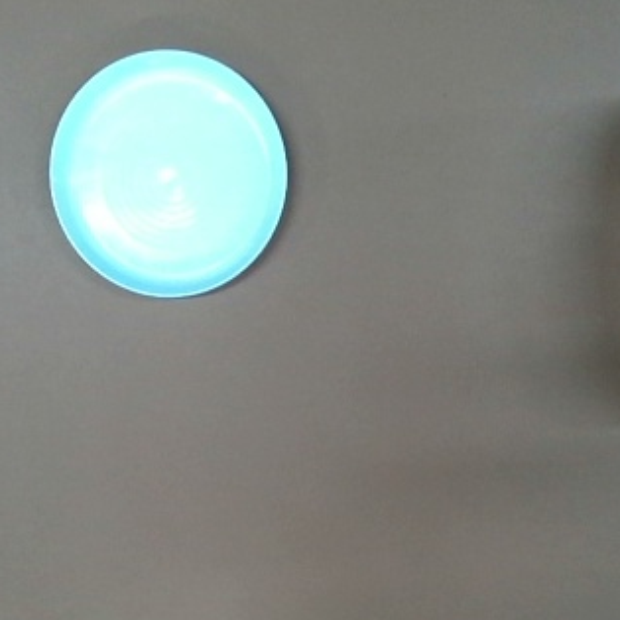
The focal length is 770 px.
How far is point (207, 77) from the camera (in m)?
0.580
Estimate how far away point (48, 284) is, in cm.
62.6
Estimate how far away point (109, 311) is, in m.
0.628
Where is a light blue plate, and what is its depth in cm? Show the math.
Location: (170, 150)
Edges: (168, 50), (168, 296)
Size in pixels = 296 - 50 = 246 px
Actual size ≈ 18.5 cm
Distance = focal length × actual size / size in pixels = 770 × 18.5 / 246 = 57.9 cm
